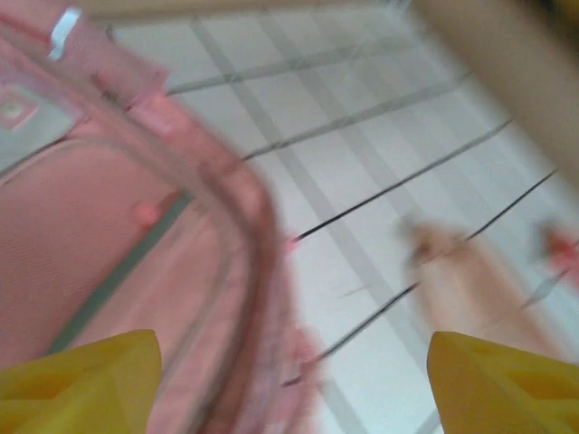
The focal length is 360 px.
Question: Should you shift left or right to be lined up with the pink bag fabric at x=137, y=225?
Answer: left

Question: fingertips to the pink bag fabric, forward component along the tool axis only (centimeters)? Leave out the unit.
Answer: 13.6

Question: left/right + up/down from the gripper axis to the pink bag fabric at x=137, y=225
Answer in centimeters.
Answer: left: 9.9 / down: 3.4

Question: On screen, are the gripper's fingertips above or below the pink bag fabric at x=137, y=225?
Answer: below

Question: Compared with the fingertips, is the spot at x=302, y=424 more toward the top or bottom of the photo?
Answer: bottom

